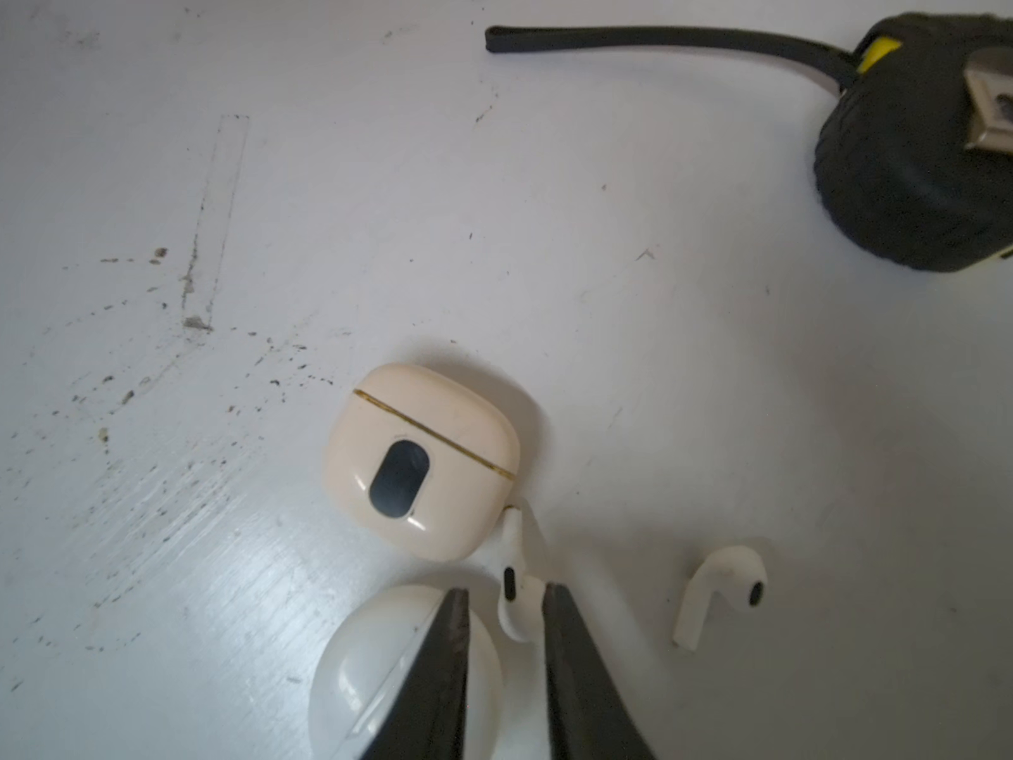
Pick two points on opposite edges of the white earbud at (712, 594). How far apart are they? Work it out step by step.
True size ≈ 2.8 cm
Opposite edges: (677, 619), (761, 560)
Size in the image = √((761 - 677)² + (619 - 560)²) = 103 px
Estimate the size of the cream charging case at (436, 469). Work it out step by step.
True size ≈ 5.3 cm
Opposite edges: (339, 417), (504, 506)
Size in the image = √((504 - 339)² + (506 - 417)²) = 187 px
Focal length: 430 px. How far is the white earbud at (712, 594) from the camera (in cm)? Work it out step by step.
Distance = focal length · true size / size in the image = 430 · 2.8 / 103 = 11.7 cm
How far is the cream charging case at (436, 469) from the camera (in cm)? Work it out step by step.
Distance = focal length · true size / size in the image = 430 · 5.3 / 187 = 12.2 cm
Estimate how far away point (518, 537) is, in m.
0.126
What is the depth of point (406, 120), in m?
0.167
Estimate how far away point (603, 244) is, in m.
0.151
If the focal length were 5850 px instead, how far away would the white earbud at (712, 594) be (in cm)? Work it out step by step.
Distance = focal length · true size / size in the image = 5850 · 2.8 / 103 = 159.0 cm
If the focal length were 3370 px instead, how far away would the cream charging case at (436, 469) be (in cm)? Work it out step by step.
Distance = focal length · true size / size in the image = 3370 · 5.3 / 187 = 95.5 cm
